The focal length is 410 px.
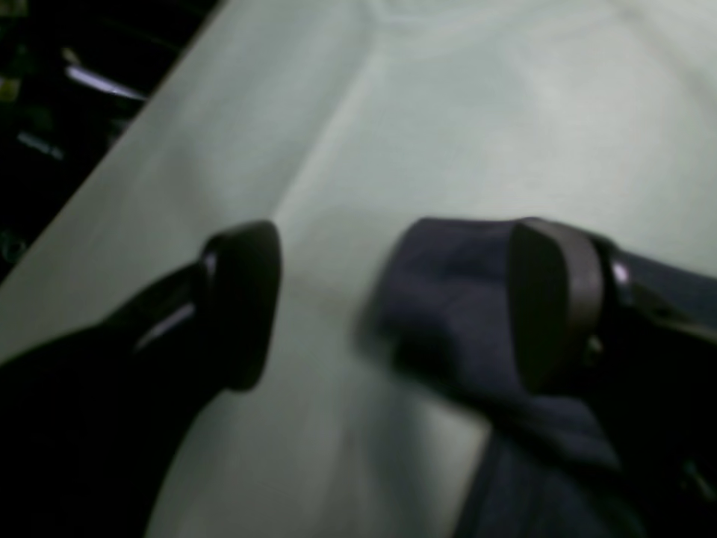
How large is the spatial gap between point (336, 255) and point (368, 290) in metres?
0.025

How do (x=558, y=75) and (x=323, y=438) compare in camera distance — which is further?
(x=558, y=75)

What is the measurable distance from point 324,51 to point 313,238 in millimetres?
119

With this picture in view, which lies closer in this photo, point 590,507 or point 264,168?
point 590,507

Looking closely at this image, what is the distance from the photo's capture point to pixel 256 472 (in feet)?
0.575

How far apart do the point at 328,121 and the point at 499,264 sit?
0.123m

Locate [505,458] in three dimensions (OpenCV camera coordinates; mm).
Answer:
(63, 81, 167)

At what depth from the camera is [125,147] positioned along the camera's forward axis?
23.2 centimetres

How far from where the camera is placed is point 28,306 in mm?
210

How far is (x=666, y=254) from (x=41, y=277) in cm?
31.2

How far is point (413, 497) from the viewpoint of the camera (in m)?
0.166

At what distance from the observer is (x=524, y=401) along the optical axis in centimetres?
17.3

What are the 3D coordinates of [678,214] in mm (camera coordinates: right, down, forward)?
(168, -29, 196)

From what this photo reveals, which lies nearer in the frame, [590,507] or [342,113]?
[590,507]

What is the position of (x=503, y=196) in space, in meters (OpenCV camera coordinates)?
(0.077, -0.039, 0.209)

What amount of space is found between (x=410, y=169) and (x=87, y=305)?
0.174m

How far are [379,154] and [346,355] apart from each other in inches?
4.32

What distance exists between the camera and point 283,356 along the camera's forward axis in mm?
192

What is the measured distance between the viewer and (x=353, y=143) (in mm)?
227

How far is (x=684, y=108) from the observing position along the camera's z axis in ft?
0.713

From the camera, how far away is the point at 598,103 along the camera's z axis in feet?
0.731
